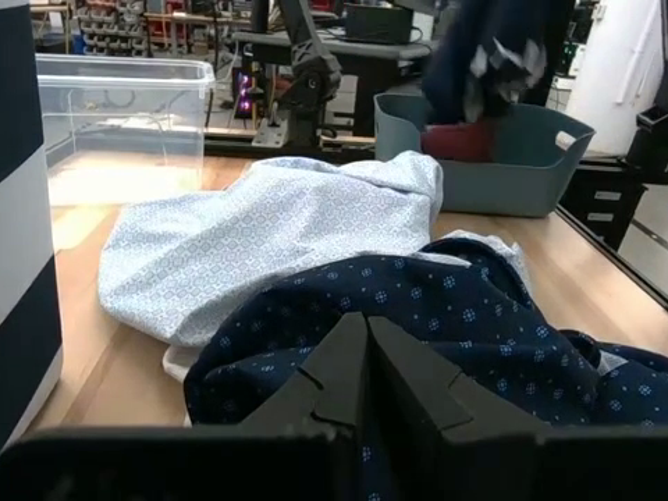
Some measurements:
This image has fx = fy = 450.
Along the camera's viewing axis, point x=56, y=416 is 0.257 metres out.
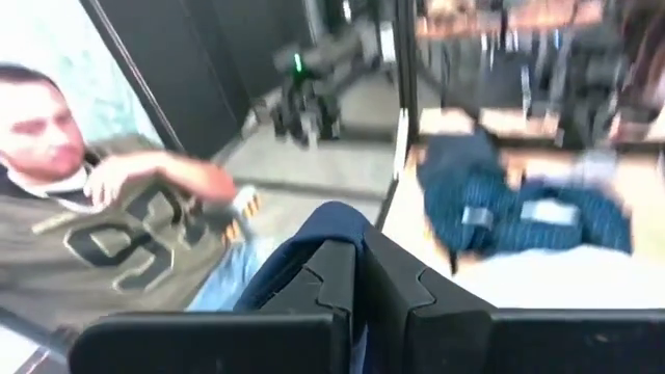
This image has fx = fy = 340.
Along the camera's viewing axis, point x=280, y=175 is 2.310 metres out.
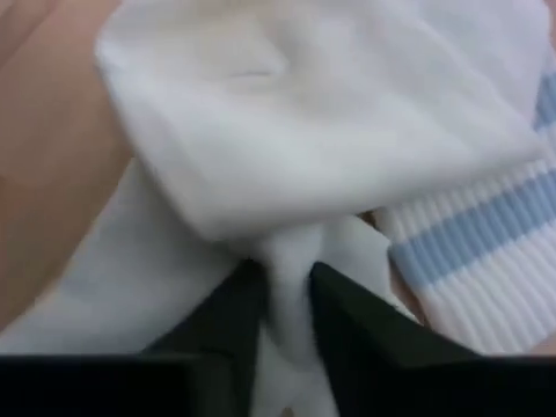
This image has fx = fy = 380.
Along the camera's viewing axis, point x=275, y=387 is 0.095 metres out.
